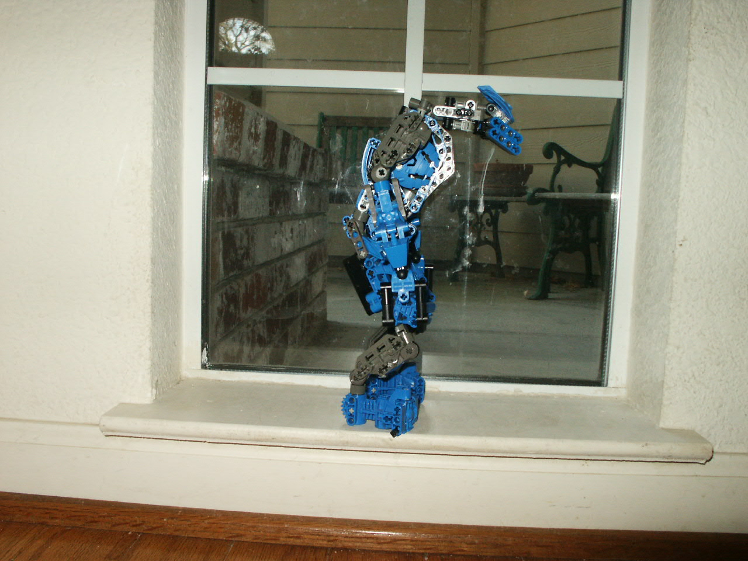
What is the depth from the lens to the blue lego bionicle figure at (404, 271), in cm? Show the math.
Opposite edges: (482, 86), (349, 426)
Real size parallel to the image plane: about 30.3 cm
Apparent size = sqrt((482 - 349)^2 + (426 - 86)^2) = 365 px
Focal length: about 760 px
Distance = focal length * real size / apparent size = 760 * 30.3 / 365 = 63.1 cm
